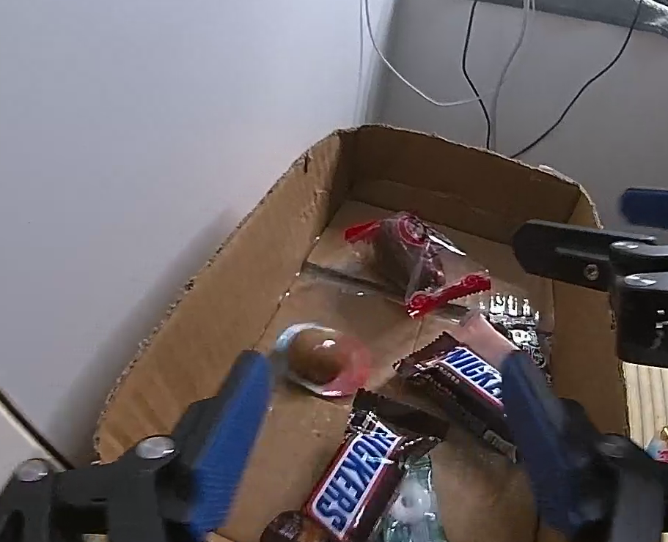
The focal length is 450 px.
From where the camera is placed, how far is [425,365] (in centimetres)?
20.7

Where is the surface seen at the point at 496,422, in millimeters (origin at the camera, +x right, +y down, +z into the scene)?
(69, 68, 182)

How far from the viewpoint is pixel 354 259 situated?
0.272m

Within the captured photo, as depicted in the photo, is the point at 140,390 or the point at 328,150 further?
the point at 328,150

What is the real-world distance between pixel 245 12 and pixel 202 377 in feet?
0.617

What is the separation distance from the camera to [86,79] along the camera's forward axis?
0.436 ft

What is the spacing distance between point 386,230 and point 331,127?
22.5 centimetres

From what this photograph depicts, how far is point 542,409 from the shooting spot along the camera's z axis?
0.084 meters

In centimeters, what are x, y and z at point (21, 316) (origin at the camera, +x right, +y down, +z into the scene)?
(-11.3, 1.8, 13.4)

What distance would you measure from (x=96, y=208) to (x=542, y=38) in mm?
570

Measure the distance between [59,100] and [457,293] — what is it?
0.676ft

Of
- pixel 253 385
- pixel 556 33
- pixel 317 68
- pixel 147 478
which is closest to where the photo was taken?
pixel 147 478

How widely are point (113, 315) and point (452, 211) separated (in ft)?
0.731

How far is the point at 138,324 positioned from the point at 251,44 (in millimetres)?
167

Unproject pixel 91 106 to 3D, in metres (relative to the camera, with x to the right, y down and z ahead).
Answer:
(-0.091, -0.058, 0.141)

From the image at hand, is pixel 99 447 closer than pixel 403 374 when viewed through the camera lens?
Yes

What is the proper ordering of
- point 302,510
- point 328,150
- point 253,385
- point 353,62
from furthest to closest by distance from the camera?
point 353,62 → point 328,150 → point 302,510 → point 253,385

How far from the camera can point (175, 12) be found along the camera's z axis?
16.3cm

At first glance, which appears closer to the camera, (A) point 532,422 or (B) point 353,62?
(A) point 532,422

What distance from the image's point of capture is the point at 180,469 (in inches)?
2.89

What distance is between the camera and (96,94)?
0.462ft

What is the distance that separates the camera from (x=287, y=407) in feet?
0.653

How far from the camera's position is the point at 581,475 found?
0.212 ft
